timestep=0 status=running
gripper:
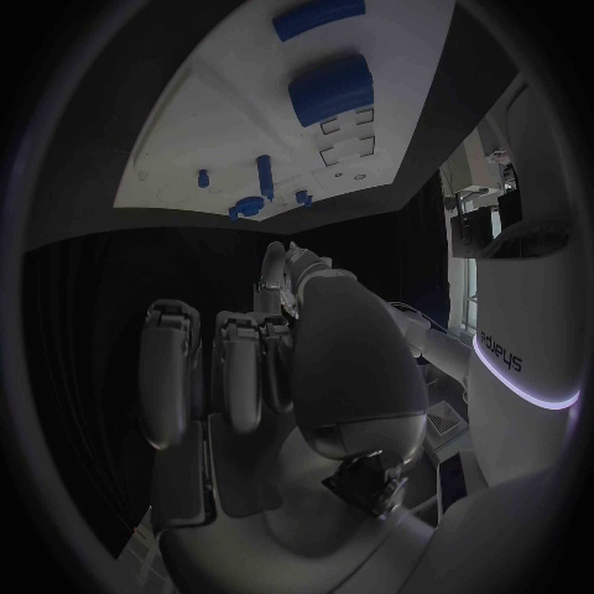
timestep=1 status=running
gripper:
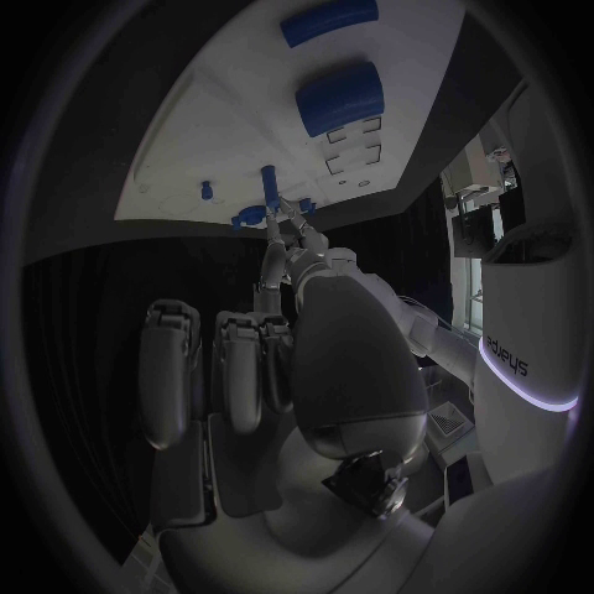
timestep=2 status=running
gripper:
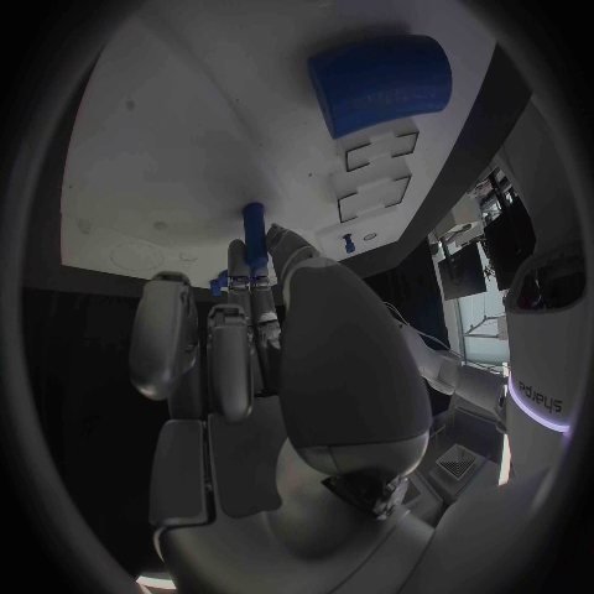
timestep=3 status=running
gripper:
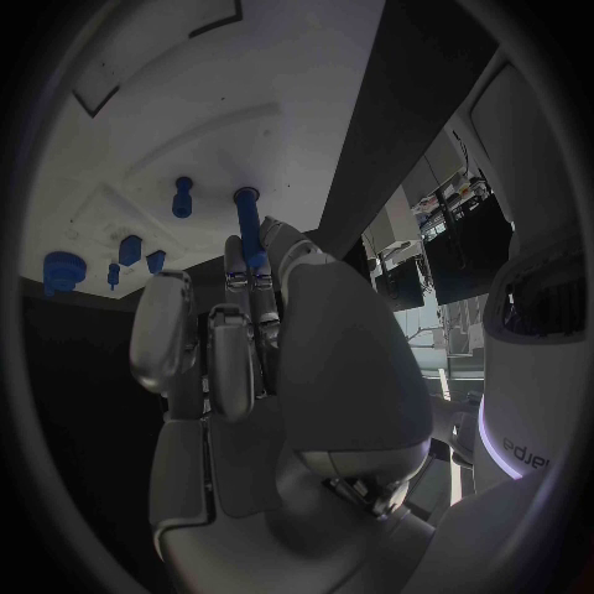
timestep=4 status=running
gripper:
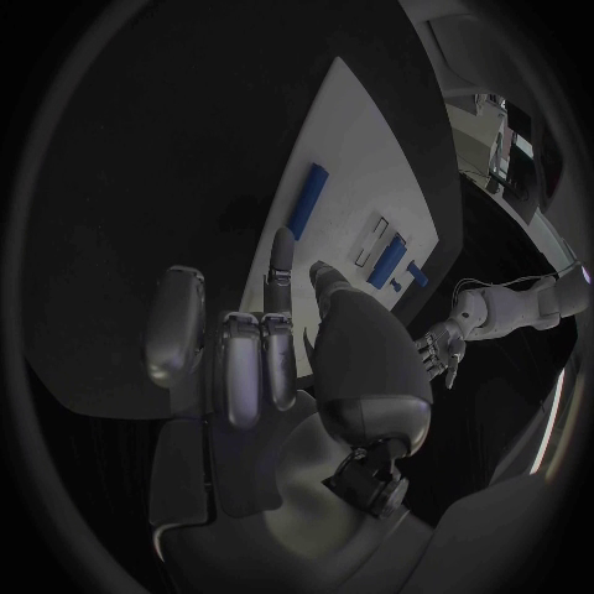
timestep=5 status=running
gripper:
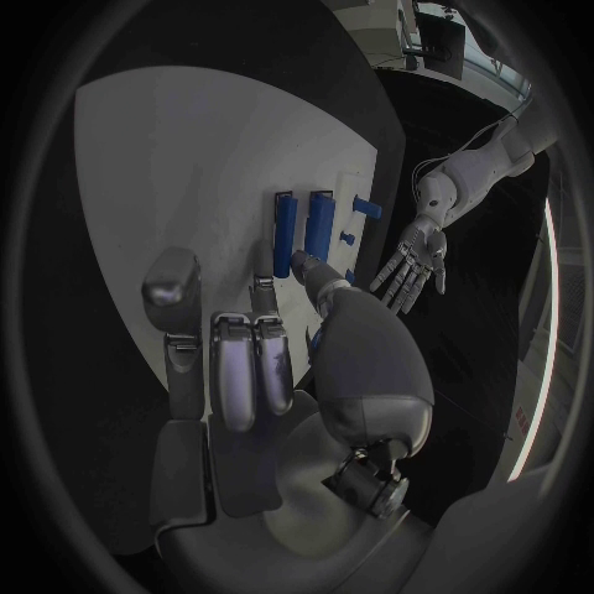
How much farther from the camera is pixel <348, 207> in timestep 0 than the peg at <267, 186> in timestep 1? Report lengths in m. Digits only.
0.364
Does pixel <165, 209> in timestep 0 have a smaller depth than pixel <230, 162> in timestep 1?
No.
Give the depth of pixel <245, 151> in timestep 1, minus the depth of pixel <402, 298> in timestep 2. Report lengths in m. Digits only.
-1.085
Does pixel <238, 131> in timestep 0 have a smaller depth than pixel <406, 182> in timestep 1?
Yes.
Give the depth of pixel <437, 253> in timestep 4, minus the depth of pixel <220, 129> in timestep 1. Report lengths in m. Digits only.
0.255
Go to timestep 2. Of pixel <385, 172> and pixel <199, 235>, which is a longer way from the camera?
pixel <199, 235>
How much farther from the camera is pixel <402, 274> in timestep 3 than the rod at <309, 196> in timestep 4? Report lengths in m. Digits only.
1.323
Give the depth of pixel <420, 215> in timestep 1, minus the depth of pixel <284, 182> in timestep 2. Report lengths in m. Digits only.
0.986
